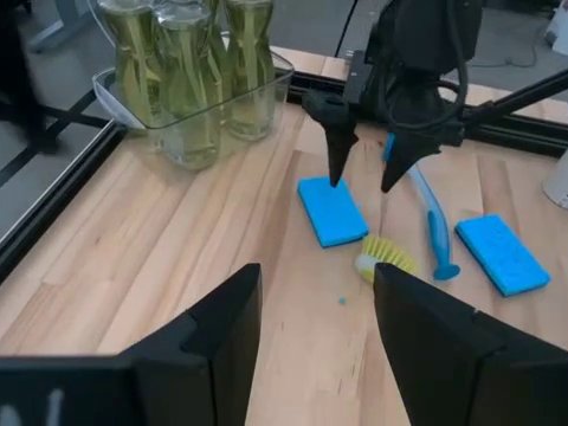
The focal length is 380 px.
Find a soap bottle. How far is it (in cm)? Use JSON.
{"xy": [247, 114], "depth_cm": 51.9}
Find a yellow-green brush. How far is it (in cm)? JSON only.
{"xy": [381, 252], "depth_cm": 42.7}
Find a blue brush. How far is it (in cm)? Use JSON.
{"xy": [446, 270], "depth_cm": 43.3}
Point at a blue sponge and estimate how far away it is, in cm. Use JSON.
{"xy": [339, 224], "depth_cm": 47.0}
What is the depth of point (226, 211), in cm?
48.9
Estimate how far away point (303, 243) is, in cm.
46.5
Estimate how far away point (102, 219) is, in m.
0.466
